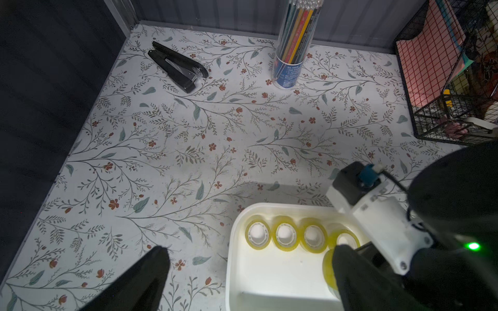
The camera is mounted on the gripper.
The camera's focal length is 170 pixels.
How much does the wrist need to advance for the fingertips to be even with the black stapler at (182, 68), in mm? 400mm
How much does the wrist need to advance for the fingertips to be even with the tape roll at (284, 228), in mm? 164mm
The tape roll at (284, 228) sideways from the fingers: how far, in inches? 2.6in right
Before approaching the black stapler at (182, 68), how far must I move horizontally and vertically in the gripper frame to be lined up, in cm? 15.9cm left, 7.2cm up
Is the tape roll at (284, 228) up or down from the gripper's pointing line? down
